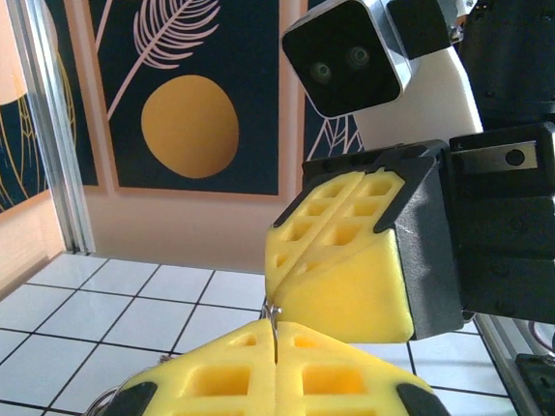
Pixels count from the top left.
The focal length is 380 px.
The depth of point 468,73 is 0.19 m.
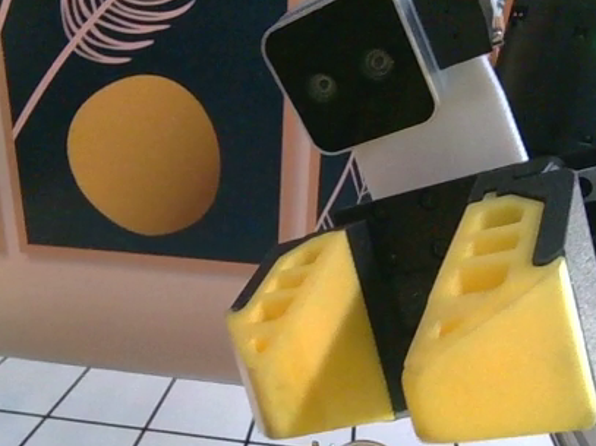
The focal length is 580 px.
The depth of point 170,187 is 0.67 m.
